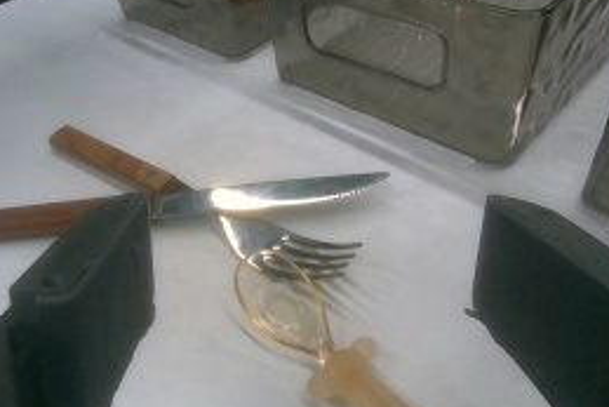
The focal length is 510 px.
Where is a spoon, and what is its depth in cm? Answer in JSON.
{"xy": [283, 304], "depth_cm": 20.1}
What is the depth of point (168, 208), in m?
0.24
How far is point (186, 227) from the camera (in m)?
0.24
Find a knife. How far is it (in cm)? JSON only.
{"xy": [34, 219], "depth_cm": 24.3}
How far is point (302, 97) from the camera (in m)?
0.30
